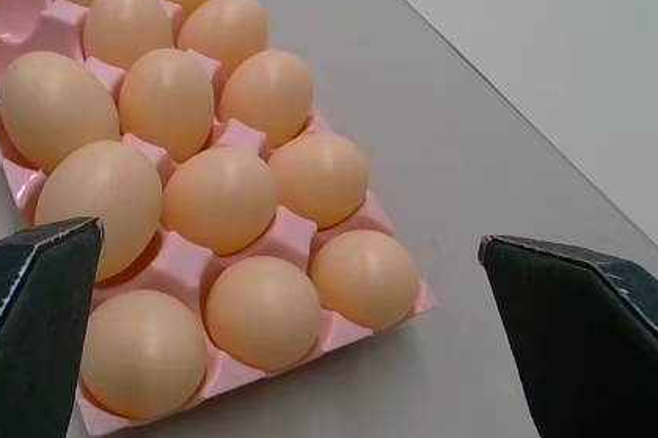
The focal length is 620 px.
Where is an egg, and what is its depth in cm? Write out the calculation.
Location: (106, 181)
Endpoints: (61, 162), (148, 243)
Span in pixels = √((148 - 61)² + (243 - 162)²) = 119 px
Physical span ≈ 4.0 cm
Distance from the camera = focal length × physical span / span in pixels = 620 × 4.0 / 119 = 20.8 cm
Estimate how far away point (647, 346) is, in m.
0.07
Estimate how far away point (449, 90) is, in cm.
37.5
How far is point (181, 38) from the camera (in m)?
0.30
